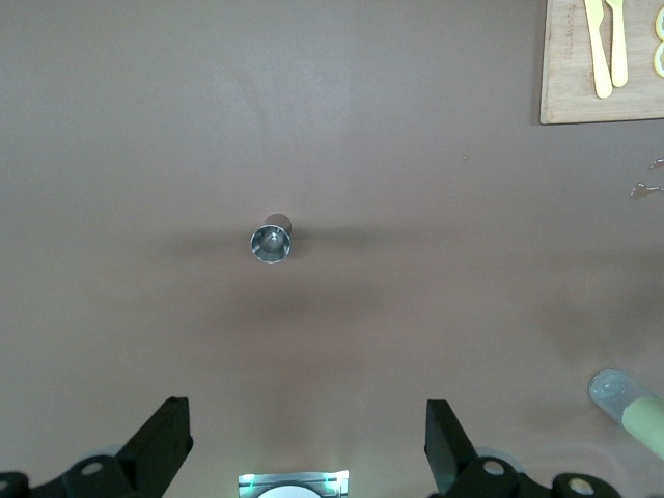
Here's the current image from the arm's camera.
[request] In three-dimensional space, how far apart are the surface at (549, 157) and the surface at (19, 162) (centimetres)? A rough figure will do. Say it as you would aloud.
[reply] Seventy-six centimetres.
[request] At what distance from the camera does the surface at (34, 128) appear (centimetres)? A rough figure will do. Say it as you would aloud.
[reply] Fifty-four centimetres.
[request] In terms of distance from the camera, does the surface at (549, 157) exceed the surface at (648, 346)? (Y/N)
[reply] N.
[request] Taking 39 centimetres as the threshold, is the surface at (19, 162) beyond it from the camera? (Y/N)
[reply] Y.
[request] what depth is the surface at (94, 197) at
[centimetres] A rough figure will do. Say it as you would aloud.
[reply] Fifty-seven centimetres.
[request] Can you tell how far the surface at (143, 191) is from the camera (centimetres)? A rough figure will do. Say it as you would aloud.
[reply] Fifty-seven centimetres.
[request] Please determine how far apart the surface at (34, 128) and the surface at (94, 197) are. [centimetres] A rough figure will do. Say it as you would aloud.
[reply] Eleven centimetres.
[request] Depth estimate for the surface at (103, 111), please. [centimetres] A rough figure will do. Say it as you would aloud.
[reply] Fifty-four centimetres.
